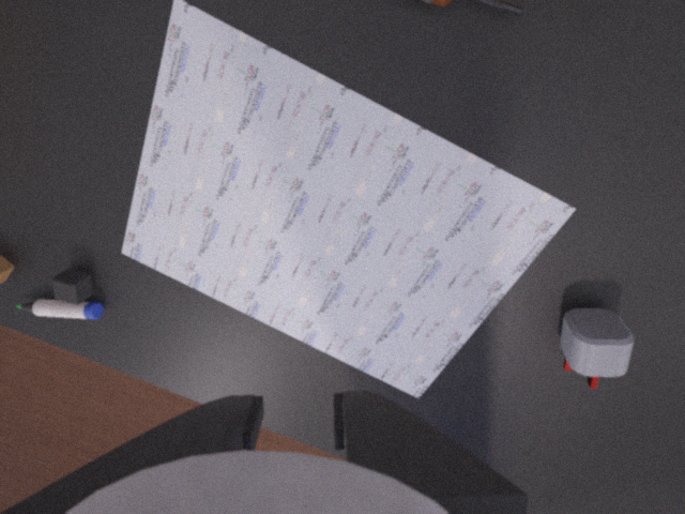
Compute the depth of the point at (42,9) in camera coordinates. (in cm)
Answer:
28.0cm
Which is closer: the point at (427,127), the block at (72,286)?
Answer:
the point at (427,127)
Determine whether the plug at (595,344) is positioned farther from the camera than the marker at (64,308).
Answer:
no
Is it the point at (599,199) or the point at (471,312) that's farther from the camera?
Answer:
the point at (471,312)
please estimate depth for the point at (218,163)
(in cm)
Answer:
30.7cm
Find the distance between the point at (14,156) and the camera. (in cm)
Answer:
33.7cm
